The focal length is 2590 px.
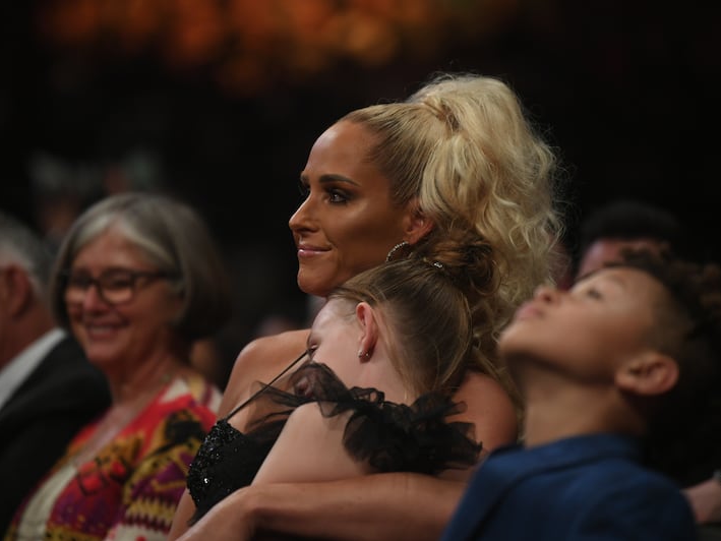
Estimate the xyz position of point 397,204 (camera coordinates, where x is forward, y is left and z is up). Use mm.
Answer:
(5594, -79, 142)

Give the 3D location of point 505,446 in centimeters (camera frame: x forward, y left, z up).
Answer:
(425, -24, -29)

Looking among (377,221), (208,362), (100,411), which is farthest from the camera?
(208,362)

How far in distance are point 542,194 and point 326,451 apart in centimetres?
147

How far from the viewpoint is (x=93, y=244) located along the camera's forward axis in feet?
25.9

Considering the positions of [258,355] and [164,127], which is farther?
[164,127]

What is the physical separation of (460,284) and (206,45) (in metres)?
11.1

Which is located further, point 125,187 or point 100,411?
point 125,187

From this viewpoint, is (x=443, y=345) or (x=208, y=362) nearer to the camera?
(x=443, y=345)

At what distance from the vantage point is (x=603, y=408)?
4130 mm

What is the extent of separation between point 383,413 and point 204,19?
11889 millimetres

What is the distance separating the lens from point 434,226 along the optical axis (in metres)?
5.59

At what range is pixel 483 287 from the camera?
5.50m

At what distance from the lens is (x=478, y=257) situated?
18.1ft

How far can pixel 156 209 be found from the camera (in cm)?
794

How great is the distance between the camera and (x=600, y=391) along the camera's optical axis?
13.6 ft

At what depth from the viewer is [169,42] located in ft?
54.3

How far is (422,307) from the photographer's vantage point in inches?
198

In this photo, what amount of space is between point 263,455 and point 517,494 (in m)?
1.24

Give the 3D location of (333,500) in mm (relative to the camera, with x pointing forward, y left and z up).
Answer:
(4597, 49, -409)

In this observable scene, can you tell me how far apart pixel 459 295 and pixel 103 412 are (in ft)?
10.1

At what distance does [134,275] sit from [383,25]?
8.05 m

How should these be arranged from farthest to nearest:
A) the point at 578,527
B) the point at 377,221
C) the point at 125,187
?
the point at 125,187, the point at 377,221, the point at 578,527
